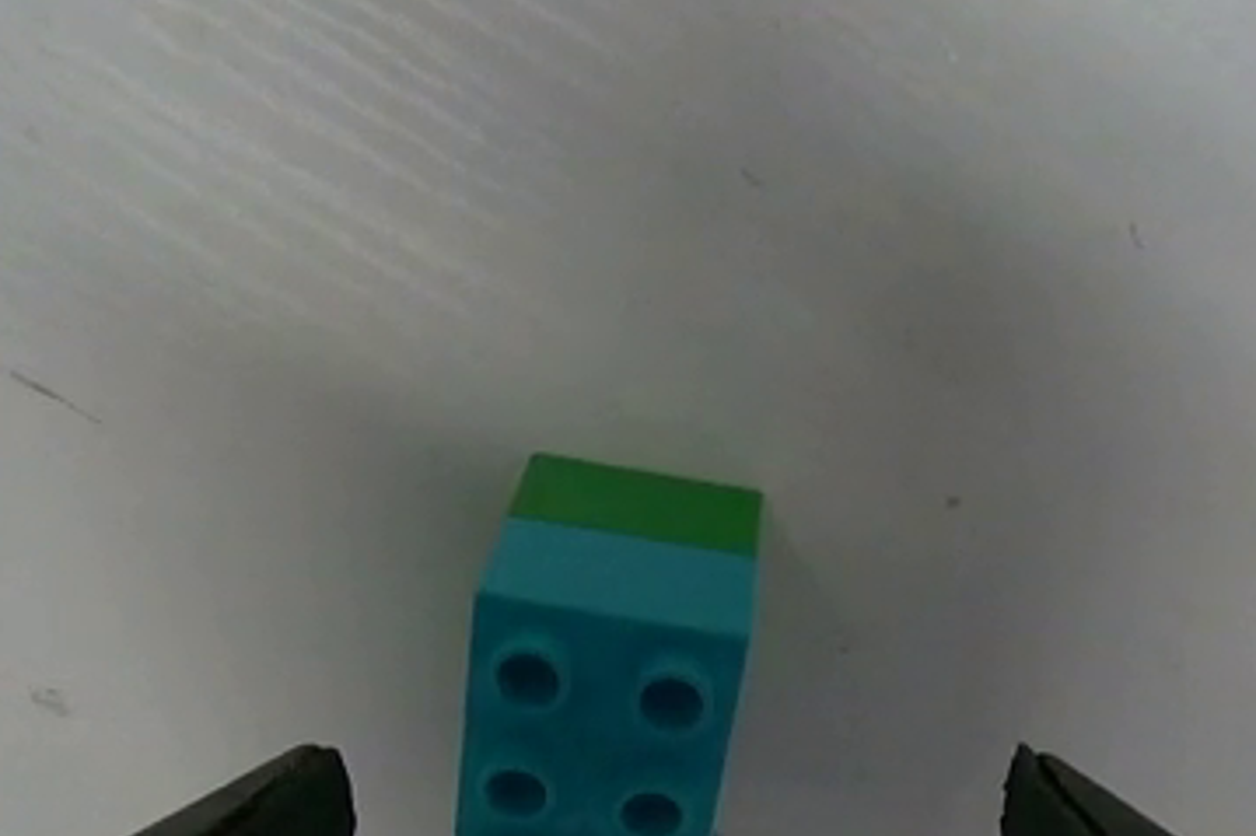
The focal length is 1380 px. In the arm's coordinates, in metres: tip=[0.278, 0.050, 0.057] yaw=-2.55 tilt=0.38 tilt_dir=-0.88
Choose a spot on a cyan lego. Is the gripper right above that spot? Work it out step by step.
Cyan lego: at (610, 638)
Where the gripper would land: (678, 744)
Offset right in the image ≈ -0.008 m
Offset up in the image ≈ 0.014 m
Image right, in the arm's axes = (cos(yaw), sin(yaw)) = (cos(-2.55), sin(-2.55)) = (-0.830, -0.558)
Image up, in the arm's axes = (-sin(yaw), cos(yaw)) = (0.558, -0.830)
Move = offset right × image right + offset up × image up = -0.008 × (-0.830, -0.558) + 0.014 × (0.558, -0.830) = (0.014, -0.007) m
Goal = tip + move = (0.278, 0.050) + (0.014, -0.007) = (0.292, 0.043) m
Distance to move = √(0.014² + (-0.007)²) = 0.016 m
Lined up (within 0.02 m)? 0.016 < 0.02, so yes
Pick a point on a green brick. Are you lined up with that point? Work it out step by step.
Green brick: at (565, 491)
Where the gripper would land: (678, 744)
Offset right in the image ≈ -0.017 m
Offset up in the image ≈ 0.018 m
Image right, in the arm's axes = (cos(yaw), sin(yaw)) = (cos(-2.55), sin(-2.55)) = (-0.830, -0.558)
Image up, in the arm's axes = (-sin(yaw), cos(yaw)) = (0.558, -0.830)
Move = offset right × image right + offset up × image up = -0.017 × (-0.830, -0.558) + 0.018 × (0.558, -0.830) = (0.024, -0.005) m
Goal = tip + move = (0.278, 0.050) + (0.024, -0.005) = (0.302, 0.045) m
Distance to move = √(0.024² + (-0.005)²) = 0.025 m
Lined up (within 0.02 m)? 0.025 ≥ 0.02, so no
